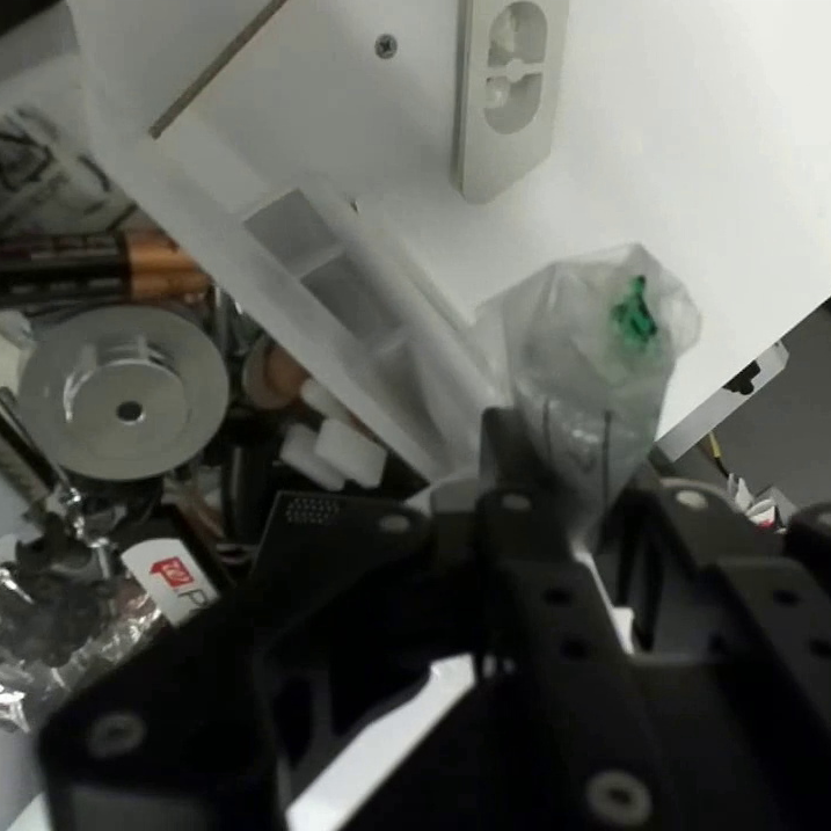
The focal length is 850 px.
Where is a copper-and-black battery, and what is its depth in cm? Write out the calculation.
Location: (17, 272)
Edge pixels: (72, 236), (76, 303)
Apparent span = √((76 − 72)² + (303 − 236)²) = 67 px
Actual span ≈ 1.3 cm
Distance from the camera = focal length × actual span / apparent span = 850 × 1.3 / 67 = 16.5 cm
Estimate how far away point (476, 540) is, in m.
0.12
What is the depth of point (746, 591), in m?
0.10
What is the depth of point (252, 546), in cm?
21.8
